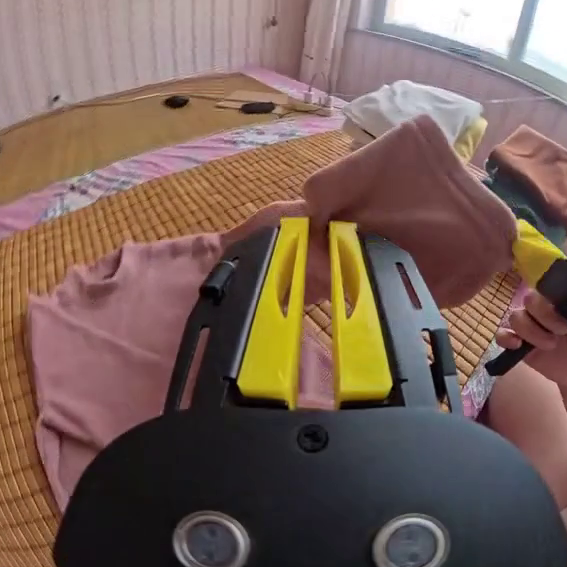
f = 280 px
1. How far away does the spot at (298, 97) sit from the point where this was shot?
Approximately 49.3 in.
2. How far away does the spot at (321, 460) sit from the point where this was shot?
Approximately 2.0 in.
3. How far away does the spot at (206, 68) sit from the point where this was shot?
Approximately 57.5 in.
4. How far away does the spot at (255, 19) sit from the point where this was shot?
Approximately 52.5 in.
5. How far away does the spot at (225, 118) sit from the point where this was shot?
Approximately 40.4 in.
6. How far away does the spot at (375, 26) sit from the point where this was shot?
Approximately 54.7 in.
